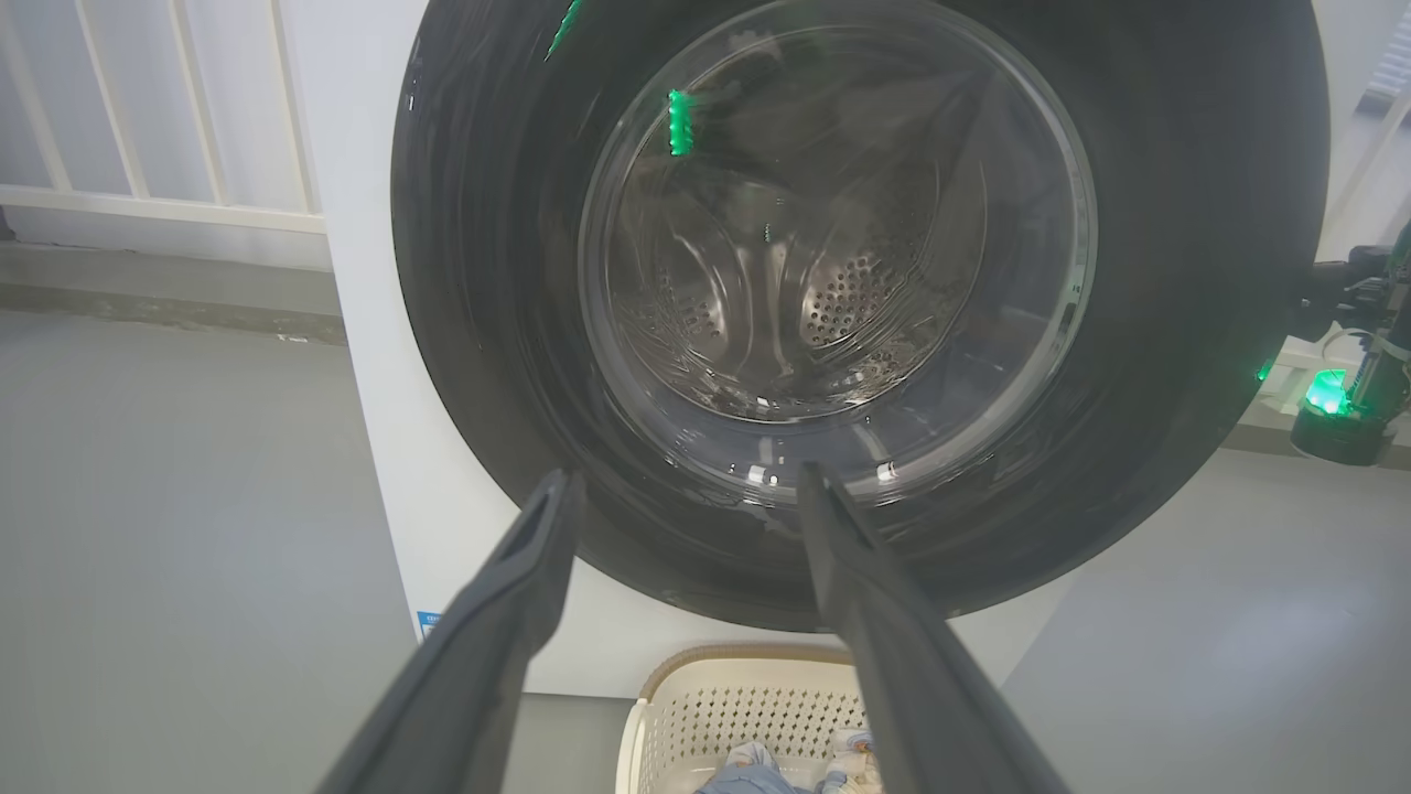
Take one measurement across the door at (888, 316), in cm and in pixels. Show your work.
Actual size ≈ 48.6 cm
Edges: (407, 316), (1283, 316)
Size in the image = 1283 - 407 = 876 px
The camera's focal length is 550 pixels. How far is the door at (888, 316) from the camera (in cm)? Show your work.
Distance from the camera = focal length × actual size / size in the image = 550 × 48.6 / 876 = 30.5 cm
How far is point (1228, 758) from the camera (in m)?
0.562
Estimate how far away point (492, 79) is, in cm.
25.6
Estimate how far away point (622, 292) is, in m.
0.356
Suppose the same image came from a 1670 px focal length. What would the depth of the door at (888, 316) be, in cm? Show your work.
Distance from the camera = focal length × actual size / size in the image = 1670 × 48.6 / 876 = 92.7 cm
